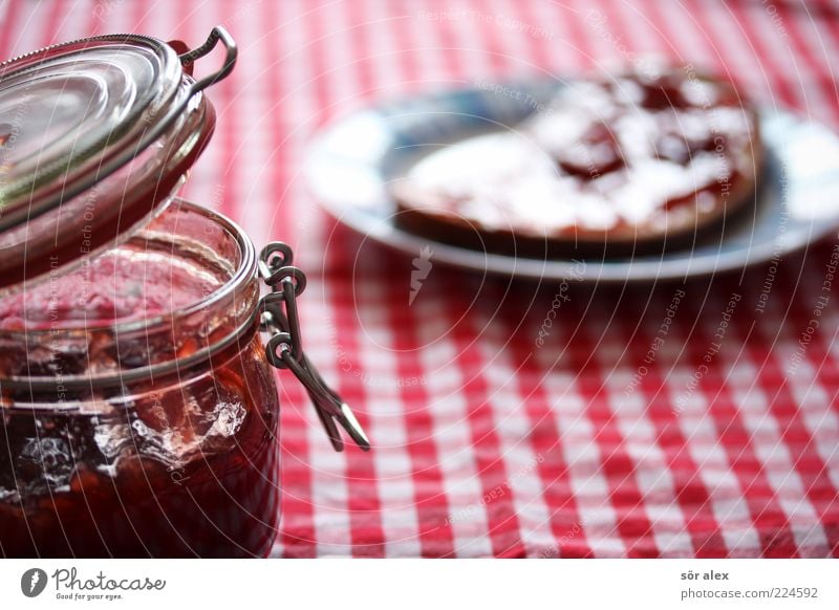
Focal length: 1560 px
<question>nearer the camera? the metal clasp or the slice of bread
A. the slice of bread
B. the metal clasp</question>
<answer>B.</answer>
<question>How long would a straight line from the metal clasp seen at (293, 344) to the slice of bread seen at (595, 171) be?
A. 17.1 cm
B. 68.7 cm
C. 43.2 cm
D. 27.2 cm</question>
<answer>A.</answer>
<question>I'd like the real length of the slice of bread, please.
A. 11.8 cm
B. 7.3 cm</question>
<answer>A.</answer>
